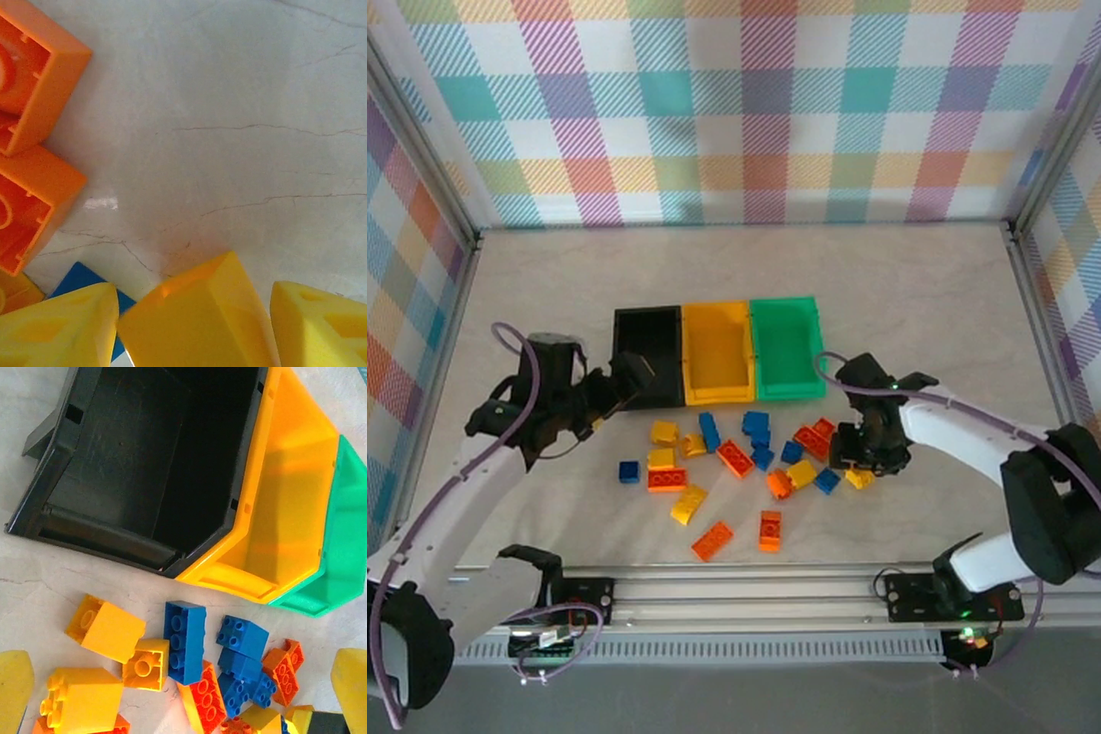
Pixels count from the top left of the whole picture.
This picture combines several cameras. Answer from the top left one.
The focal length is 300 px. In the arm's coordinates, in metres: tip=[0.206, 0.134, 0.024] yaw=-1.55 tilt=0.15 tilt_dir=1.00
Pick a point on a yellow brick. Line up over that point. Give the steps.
Yellow brick: pixel (200, 321)
Spot straight below the gripper: (193, 297)
Error right in the image ≈ 0.003 m
Error up in the image ≈ 0.005 m, after correcting for the viewing angle (in raw pixels, the point is below the landing spot)
Image right, in the arm's axes = (cos(yaw), sin(yaw)) = (cos(-1.55), sin(-1.55)) = (0.021, -1.000)
Image up, in the arm's axes = (-sin(yaw), cos(yaw)) = (1.000, 0.021)
Move = error right · image right + error up · image up = 0.003 · (0.021, -1.000) + 0.005 · (1.000, 0.021) = (0.005, -0.003) m
Target = tip + move = (0.206, 0.134) + (0.005, -0.003) = (0.211, 0.131) m
Length of the move = √(0.005² + (-0.003)²) = 0.006 m
Already lined up (within 0.02 m)? 0.006 < 0.02, so yes
